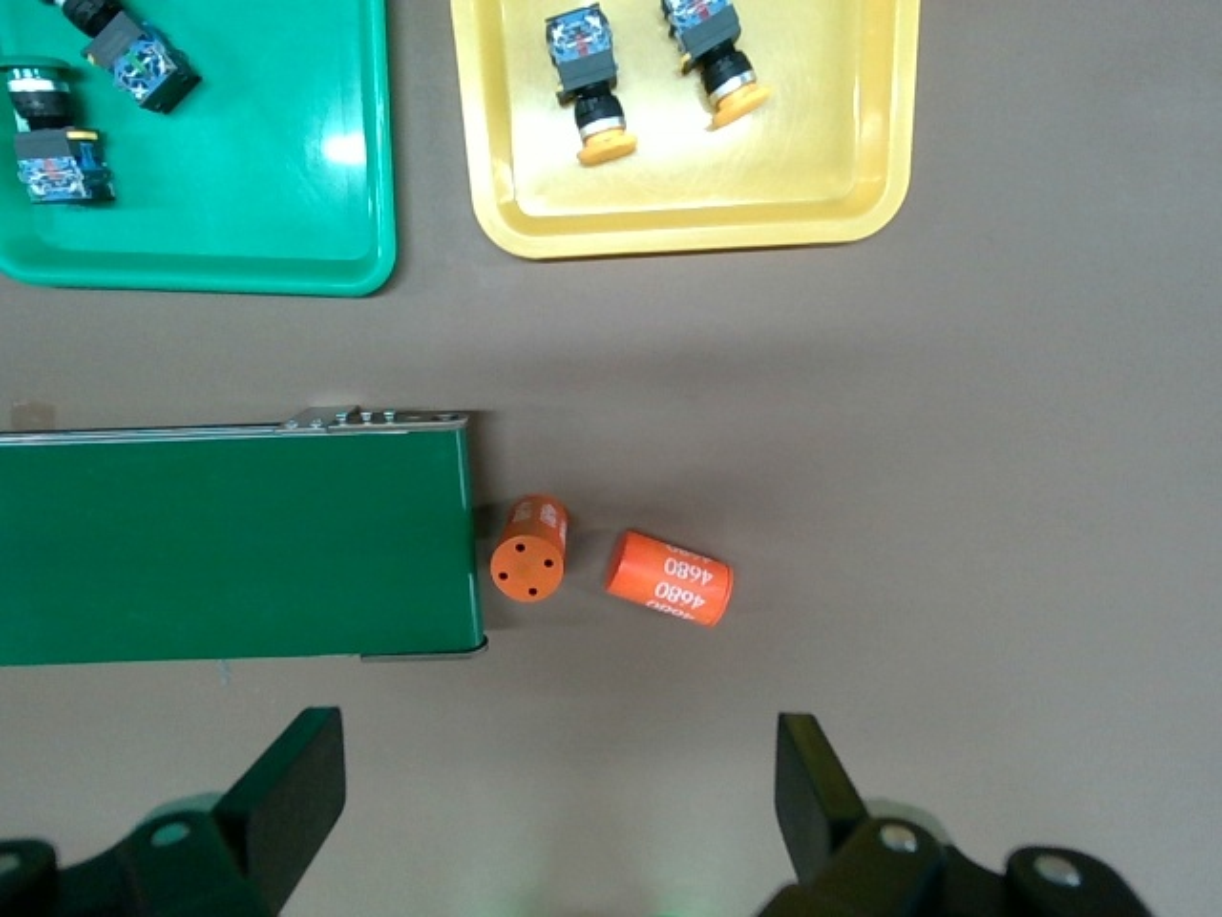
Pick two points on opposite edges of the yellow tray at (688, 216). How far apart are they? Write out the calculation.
Actual size ≈ 26.3 cm
Opposite edges: (466, 128), (911, 128)
Size in pixels = 911 - 466 = 445 px
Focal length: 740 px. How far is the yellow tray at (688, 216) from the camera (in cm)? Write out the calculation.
Distance = focal length · actual size / size in pixels = 740 · 26.3 / 445 = 43.7 cm
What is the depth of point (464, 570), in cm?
47.2
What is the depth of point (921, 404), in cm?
51.1
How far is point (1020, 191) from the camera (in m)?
0.472
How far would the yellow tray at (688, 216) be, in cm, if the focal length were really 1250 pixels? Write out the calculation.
Distance = focal length · actual size / size in pixels = 1250 · 26.3 / 445 = 73.9 cm
